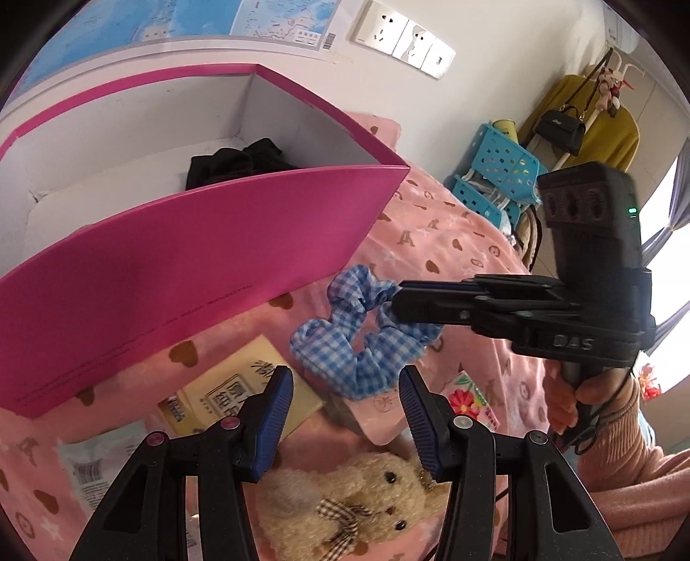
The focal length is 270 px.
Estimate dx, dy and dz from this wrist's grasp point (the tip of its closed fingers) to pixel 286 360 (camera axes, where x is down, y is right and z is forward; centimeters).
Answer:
(-0.1, -3.4, 2.0)

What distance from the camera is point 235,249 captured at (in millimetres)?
110

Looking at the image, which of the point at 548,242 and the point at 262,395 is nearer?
the point at 262,395

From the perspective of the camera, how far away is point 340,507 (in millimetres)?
91

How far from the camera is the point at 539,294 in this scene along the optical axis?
0.133 m

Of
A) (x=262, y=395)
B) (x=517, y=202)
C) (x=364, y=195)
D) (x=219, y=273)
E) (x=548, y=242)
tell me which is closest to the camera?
(x=262, y=395)

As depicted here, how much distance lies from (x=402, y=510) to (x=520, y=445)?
0.068 meters

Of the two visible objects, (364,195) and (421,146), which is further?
(421,146)

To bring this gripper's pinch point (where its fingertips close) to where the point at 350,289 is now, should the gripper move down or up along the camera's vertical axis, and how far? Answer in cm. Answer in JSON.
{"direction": "up", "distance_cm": 4.2}

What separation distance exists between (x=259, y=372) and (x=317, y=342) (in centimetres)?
3.5

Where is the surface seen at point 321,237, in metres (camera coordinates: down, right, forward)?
(-0.037, -0.014, 0.150)

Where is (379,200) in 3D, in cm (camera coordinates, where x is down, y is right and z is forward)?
(-6.1, 2.0, 15.2)

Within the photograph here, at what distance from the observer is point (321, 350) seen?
0.132 meters

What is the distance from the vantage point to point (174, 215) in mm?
72

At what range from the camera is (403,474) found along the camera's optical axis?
0.354 feet

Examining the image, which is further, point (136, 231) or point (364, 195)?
point (364, 195)

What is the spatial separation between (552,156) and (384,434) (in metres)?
1.201

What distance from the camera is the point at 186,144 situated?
0.212 m

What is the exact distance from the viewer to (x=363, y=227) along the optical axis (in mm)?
173

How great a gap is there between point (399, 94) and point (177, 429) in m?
0.523

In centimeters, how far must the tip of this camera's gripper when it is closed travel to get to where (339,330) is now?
2.2

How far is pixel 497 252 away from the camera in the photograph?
0.309 meters

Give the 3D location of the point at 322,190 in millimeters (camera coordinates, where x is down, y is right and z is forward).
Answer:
(-51, -11, 114)

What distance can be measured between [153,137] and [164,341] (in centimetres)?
21.6

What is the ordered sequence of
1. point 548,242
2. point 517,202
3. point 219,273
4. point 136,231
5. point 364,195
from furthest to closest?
1. point 548,242
2. point 517,202
3. point 364,195
4. point 219,273
5. point 136,231

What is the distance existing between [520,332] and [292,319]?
0.444 ft

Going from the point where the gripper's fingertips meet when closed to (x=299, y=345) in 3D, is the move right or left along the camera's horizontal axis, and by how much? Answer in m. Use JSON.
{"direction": "left", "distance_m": 0.023}
